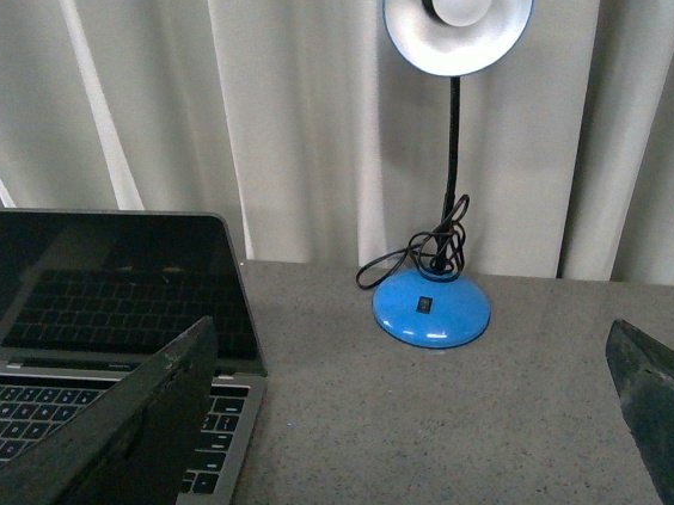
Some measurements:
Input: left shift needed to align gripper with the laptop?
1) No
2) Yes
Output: 2
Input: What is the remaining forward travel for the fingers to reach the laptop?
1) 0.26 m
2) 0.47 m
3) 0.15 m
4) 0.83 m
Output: 1
